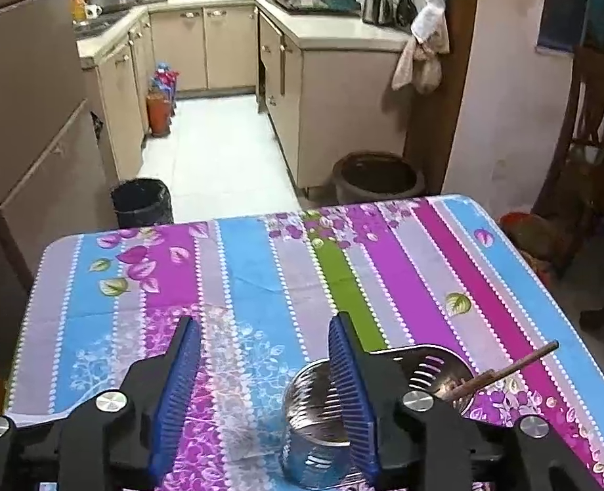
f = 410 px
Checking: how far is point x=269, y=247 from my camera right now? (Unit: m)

0.60 meters

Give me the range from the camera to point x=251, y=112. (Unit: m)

2.74 meters

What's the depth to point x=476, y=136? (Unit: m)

1.52 meters

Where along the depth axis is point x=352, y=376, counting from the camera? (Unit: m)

0.10 meters

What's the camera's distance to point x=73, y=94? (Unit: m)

0.91 meters

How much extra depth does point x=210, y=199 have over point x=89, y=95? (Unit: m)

0.58 meters

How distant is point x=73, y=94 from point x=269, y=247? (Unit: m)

0.75 meters

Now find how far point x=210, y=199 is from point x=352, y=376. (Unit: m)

1.92 meters

